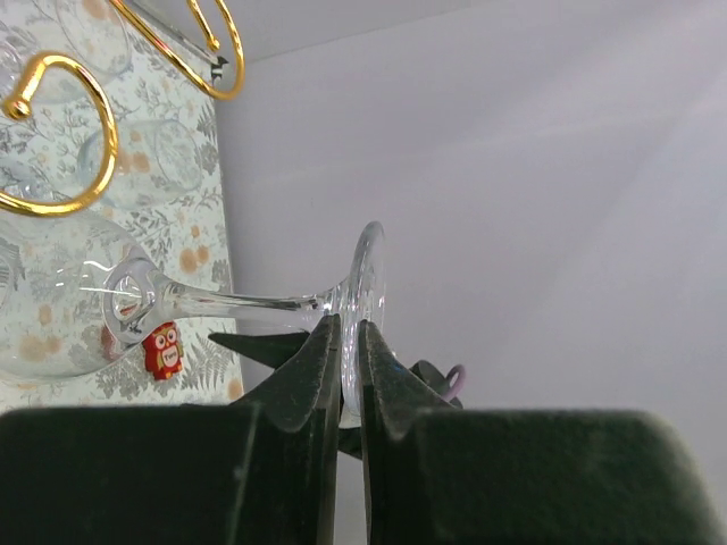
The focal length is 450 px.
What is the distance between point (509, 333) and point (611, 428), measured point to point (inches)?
About 26.9 in.
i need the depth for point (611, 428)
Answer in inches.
About 1.3 in.
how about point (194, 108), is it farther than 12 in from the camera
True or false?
True.
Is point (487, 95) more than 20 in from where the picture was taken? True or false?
True.
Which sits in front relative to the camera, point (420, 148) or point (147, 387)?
Point (147, 387).
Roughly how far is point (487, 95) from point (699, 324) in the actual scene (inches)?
About 17.6 in.
